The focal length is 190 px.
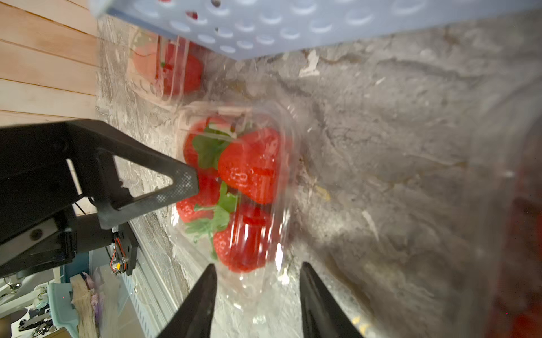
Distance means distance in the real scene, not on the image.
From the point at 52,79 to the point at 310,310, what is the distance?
675 millimetres

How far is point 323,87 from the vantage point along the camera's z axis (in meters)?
0.103

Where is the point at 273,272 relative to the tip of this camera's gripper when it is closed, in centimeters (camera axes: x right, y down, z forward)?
(0.8, 1.8, 3.6)

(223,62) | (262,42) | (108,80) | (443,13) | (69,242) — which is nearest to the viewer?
(443,13)

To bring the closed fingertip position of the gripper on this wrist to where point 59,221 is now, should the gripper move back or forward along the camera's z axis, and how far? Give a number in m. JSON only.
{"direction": "forward", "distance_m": 0.022}

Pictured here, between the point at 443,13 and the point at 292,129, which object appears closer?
the point at 443,13

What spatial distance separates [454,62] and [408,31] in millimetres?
21

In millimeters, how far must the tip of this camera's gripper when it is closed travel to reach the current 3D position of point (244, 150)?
60

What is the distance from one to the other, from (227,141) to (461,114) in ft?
0.324

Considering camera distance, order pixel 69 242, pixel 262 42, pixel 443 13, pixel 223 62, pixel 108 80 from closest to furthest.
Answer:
pixel 443 13
pixel 262 42
pixel 223 62
pixel 69 242
pixel 108 80

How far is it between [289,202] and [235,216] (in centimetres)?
3.6

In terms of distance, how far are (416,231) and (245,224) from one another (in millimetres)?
78

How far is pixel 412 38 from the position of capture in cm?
7.8

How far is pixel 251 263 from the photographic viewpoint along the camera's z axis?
10.8 cm

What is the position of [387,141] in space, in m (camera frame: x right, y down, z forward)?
(0.057, -0.011, 0.085)

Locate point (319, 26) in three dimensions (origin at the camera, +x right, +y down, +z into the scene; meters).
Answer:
(0.025, -0.055, 0.080)

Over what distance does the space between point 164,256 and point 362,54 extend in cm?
28.4

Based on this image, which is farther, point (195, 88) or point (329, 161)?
point (195, 88)

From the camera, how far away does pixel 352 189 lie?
0.314 feet

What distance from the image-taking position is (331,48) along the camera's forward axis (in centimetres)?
9.9

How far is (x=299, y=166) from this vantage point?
115 mm

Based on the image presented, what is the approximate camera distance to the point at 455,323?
74 mm

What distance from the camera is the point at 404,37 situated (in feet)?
0.261

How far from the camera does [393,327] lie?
87mm

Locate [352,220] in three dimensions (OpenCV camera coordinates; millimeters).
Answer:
(47, 26, 96)

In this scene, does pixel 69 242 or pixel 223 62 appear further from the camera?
pixel 69 242

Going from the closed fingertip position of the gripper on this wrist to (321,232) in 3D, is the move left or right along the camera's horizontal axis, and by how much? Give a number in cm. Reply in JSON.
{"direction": "right", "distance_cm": 3.4}
